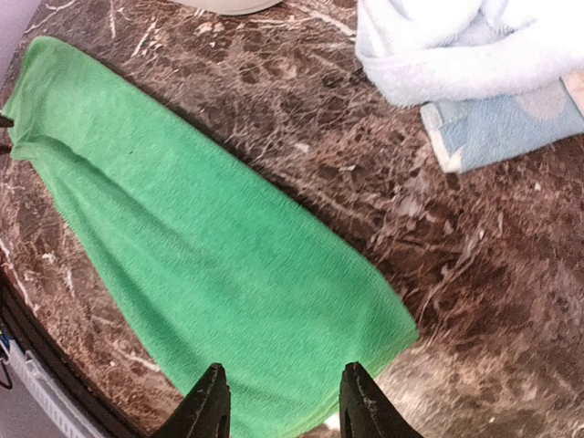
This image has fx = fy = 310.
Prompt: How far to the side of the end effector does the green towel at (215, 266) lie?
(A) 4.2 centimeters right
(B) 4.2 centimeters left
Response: B

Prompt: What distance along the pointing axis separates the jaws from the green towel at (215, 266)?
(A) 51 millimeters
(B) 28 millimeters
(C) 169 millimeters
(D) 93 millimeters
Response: D

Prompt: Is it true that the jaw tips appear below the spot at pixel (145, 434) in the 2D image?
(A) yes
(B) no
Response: B

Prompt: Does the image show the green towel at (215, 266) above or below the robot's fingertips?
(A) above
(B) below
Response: A

